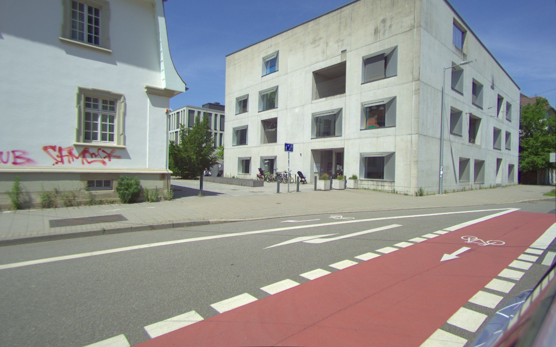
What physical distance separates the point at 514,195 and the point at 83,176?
83.1 ft

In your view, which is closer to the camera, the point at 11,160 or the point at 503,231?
the point at 503,231

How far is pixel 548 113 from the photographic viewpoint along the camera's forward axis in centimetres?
4283

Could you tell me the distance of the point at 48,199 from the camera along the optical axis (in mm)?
9103

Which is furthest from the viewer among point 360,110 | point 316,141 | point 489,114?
point 489,114

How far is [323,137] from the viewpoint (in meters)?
23.9

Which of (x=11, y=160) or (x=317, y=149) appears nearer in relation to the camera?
(x=11, y=160)

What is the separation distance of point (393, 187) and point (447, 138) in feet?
19.9

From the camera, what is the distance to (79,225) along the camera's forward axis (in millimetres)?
7015

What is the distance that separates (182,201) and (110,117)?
4000 mm

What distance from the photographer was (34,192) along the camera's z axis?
8.89 m

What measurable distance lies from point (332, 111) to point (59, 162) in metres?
19.0

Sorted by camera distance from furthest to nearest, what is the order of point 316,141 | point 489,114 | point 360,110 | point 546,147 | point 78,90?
point 546,147, point 489,114, point 316,141, point 360,110, point 78,90

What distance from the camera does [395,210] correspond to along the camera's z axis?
11821mm

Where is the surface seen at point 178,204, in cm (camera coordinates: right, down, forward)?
(-350, 121, 1051)

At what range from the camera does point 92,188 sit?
10.1 m

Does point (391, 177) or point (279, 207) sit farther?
point (391, 177)

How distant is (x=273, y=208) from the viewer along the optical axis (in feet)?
35.8

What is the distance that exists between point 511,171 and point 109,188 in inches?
1710

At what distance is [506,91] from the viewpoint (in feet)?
104

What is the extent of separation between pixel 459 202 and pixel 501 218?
6287 millimetres

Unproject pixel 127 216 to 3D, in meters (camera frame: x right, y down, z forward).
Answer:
(-4.21, 1.29, 8.26)

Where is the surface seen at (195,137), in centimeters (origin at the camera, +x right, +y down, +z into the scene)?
(-768, -301, 2782)
